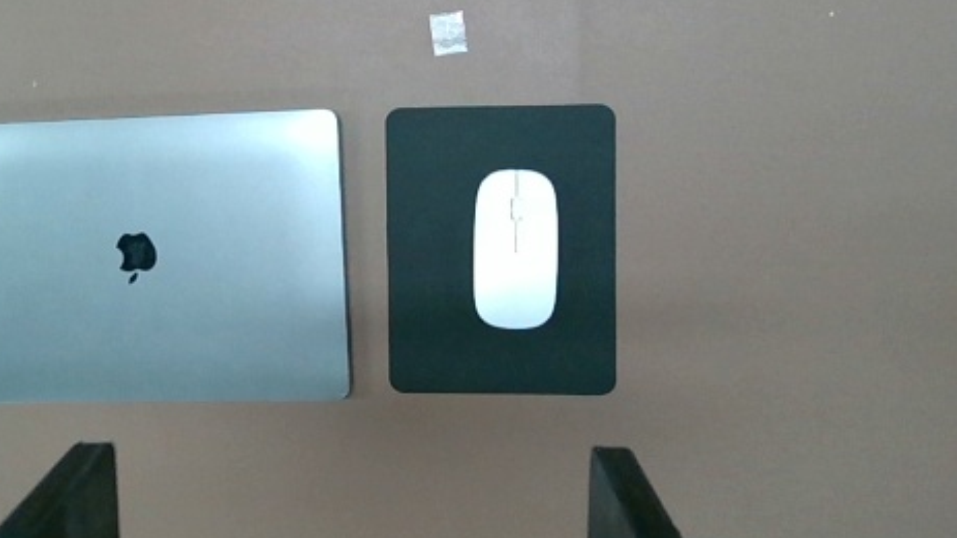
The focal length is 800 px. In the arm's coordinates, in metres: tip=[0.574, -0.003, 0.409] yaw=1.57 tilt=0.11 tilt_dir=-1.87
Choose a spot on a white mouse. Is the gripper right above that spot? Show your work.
White mouse: at (515, 224)
Going straight down, the gripper lands at: (452, 215)
Gap right in the picture ~ 0.045 m
Gap up in the picture ~ -0.007 m
Picture right, in the arm's axes = (cos(yaw), sin(yaw)) = (cos(1.57), sin(1.57)) = (0.001, 1.000)
Picture up, in the arm's axes = (-sin(yaw), cos(yaw)) = (-1.000, 0.001)
Move = gap right * picture right + gap up * picture up = 0.045 * (0.001, 1.000) + (-0.007) * (-1.000, 0.001) = (0.007, 0.045) m
New position = tip + move = (0.574, -0.003) + (0.007, 0.045) = (0.581, 0.042) m
Distance to move = sqrt(0.007**2 + 0.045**2) = 0.046 m
Lined up (within 0.02 m)? 0.046 >= 0.02, so no
